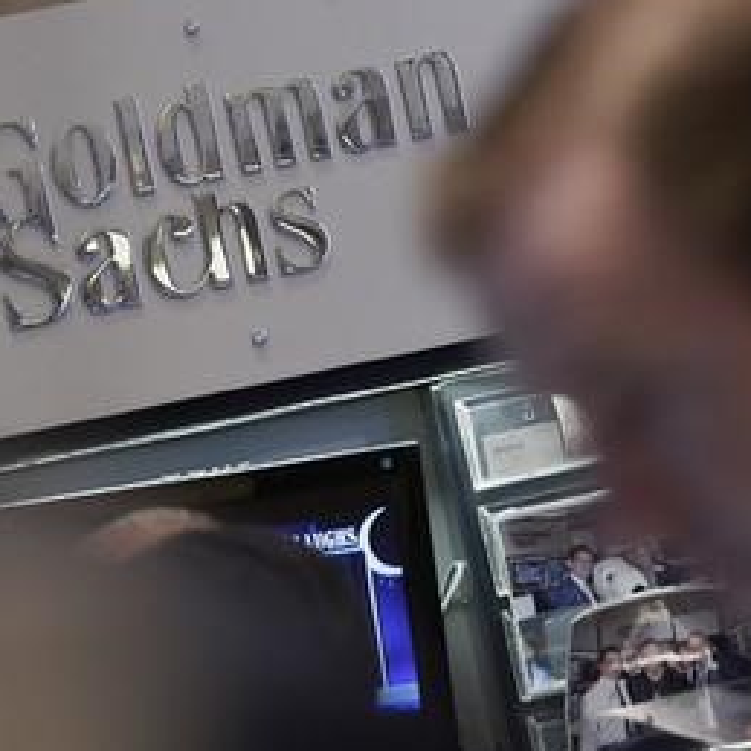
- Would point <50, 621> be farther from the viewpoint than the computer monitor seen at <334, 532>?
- No.
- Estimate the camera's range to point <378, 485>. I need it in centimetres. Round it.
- Looks like 305 centimetres.
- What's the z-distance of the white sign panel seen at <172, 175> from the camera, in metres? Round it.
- Somewhere near 3.34 metres.
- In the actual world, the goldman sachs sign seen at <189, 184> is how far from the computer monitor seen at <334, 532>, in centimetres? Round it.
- About 44 centimetres, straight-line.
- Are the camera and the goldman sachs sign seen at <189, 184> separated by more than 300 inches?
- No.
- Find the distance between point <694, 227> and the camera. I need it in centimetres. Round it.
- I'd say 143 centimetres.
